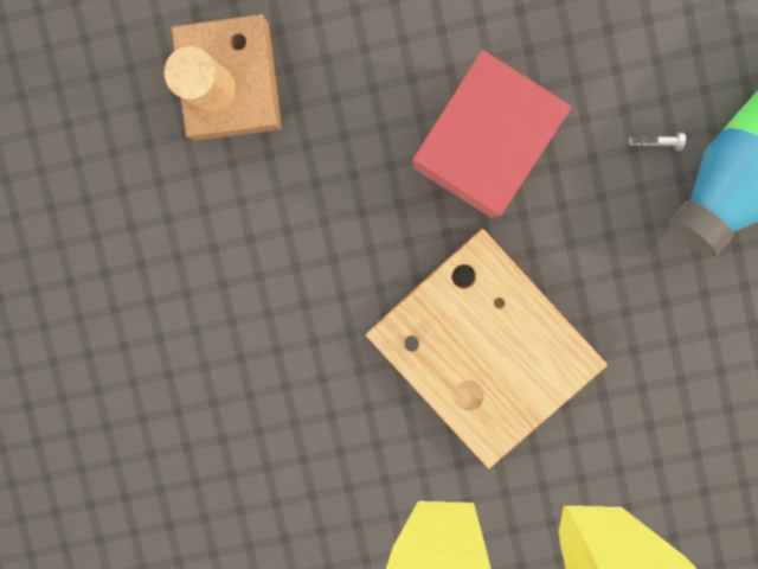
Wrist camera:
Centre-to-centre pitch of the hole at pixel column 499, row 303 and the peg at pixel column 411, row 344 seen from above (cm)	5 cm
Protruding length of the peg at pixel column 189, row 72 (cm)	4 cm
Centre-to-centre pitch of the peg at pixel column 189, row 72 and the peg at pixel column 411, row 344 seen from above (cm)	18 cm
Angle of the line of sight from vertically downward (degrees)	5 deg
